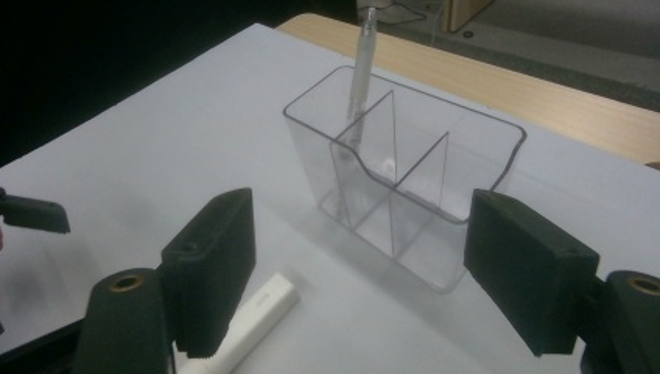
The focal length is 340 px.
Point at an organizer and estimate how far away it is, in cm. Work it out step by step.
Location: (397, 164)
Opposite edges: (355, 232), (420, 90)
Size in pixels = sqrt((420 - 355)**2 + (232 - 90)**2) = 156 px
True size ~ 11.1 cm
Distance from the camera = focal length * true size / size in pixels = 340 * 11.1 / 156 = 24.2 cm
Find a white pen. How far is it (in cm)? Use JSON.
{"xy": [368, 33], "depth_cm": 21.2}
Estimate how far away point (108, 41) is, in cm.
77.4
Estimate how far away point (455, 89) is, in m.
0.391
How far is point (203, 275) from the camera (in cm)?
6.5
